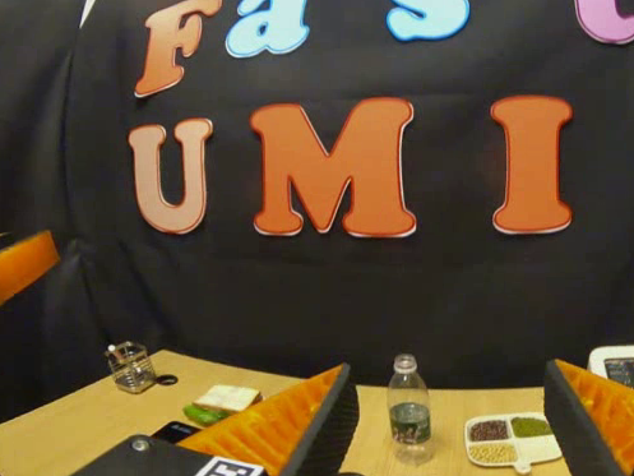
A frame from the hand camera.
Tell me if the white divided dish at (510, 447) is beyond 220 mm from the camera.
Answer: Yes.
Tell me if point (186, 184) is beyond 2000 mm from the camera.
Answer: No.
Tell me if point (366, 112) is beyond 400 mm from the camera.
Answer: Yes.
Tell me if point (462, 216) is beyond 310 mm from the camera.
Answer: Yes.
Tell me if point (549, 101) is beyond 940 mm from the camera.
Answer: No.
Tell me if point (500, 88) is beyond 400 mm from the camera.
Answer: Yes.
Please report the distance between the lens and point (362, 126). (in millimetres) A rough figure will do.
Answer: Depth: 779 mm.
What depth does the camera see point (595, 241) at? (in millimetres) A rough figure will do.
Answer: Roughly 658 mm from the viewpoint.
